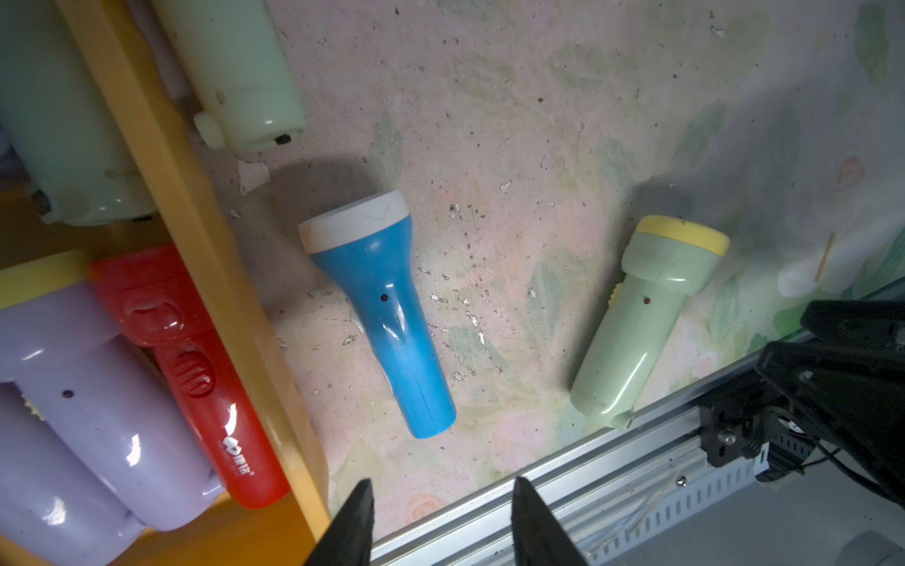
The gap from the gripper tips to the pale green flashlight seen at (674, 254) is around 16.8 cm.
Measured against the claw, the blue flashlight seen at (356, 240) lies left.
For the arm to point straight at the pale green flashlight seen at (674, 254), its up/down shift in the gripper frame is 3.1 cm up.
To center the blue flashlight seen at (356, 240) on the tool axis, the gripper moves 3.4 cm left and 5.2 cm up.
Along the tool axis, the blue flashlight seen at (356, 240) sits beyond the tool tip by 5.8 cm.
